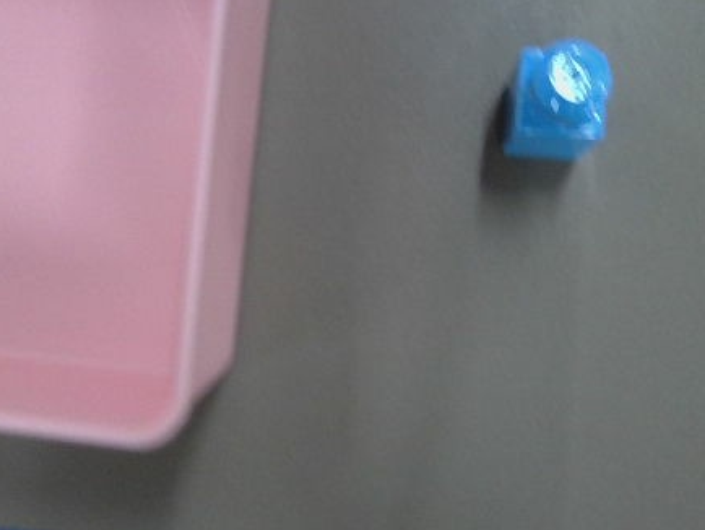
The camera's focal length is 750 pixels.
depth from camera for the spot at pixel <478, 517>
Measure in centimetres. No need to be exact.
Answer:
It's roughly 31 centimetres from the lens.
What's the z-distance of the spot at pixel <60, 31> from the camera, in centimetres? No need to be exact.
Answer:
I'd estimate 33 centimetres.
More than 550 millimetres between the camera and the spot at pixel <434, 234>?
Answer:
No
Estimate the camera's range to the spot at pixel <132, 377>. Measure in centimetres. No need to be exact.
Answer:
It's 32 centimetres away.
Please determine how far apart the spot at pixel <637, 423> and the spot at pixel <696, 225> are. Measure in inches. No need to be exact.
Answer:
My estimate is 3 inches.
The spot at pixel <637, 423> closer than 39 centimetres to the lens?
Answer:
Yes
